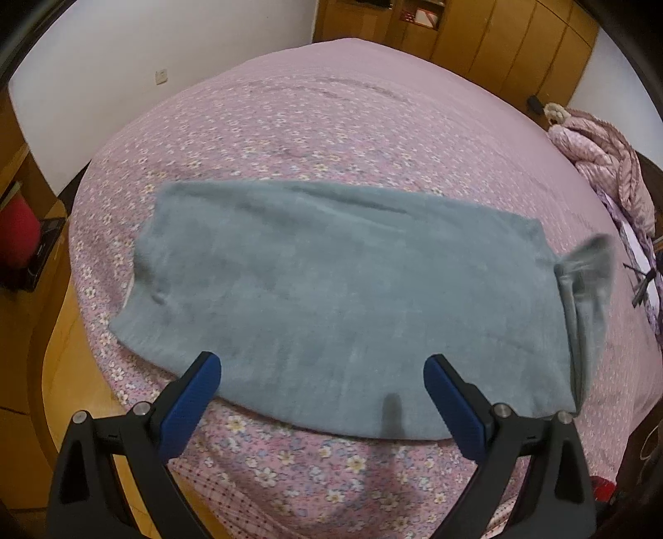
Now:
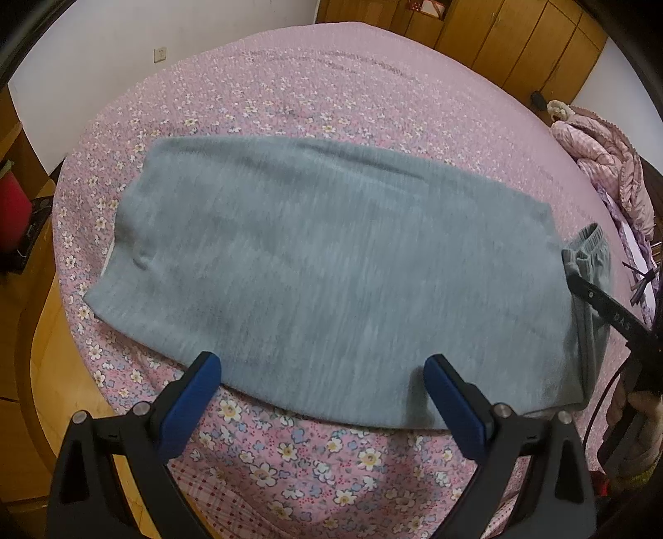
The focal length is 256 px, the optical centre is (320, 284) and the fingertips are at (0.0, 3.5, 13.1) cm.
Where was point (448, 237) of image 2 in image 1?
[429, 266]
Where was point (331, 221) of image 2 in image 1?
[322, 260]
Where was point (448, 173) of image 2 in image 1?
[432, 204]
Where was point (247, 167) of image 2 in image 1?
[247, 211]
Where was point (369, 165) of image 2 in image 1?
[356, 204]
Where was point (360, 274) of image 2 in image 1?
[347, 307]
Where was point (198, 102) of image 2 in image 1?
[200, 142]
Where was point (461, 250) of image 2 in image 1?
[442, 277]
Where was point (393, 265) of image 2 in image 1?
[377, 298]
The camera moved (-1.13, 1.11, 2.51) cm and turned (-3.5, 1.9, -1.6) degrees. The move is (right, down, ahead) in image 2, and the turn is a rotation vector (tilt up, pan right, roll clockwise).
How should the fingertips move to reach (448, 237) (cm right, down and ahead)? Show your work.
Match in image 1: (429, 266)
Lens distortion: too large to triangulate
Depth by eye ≈ 15.7 cm
Right of the camera ≈ 8.7 cm
Down from the camera ≈ -3.2 cm
Offset = (right, down, depth) - fingertips = (8.7, -3.2, 15.7) - (0.0, 3.5, 13.1) = (8.7, -6.7, 2.6) cm
Is that point where the fingertips would close? no
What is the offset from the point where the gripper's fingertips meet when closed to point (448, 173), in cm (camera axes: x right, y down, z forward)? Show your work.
Match in image 1: (432, 204)
Lens distortion: too large to triangulate
Depth by eye ≈ 17.9 cm
Right of the camera ≈ 10.6 cm
Down from the camera ≈ -9.2 cm
Offset = (right, down, depth) - fingertips = (10.6, -9.2, 17.9) - (0.0, 3.5, 13.1) = (10.6, -12.7, 4.8) cm
Is that point where the fingertips would close? no
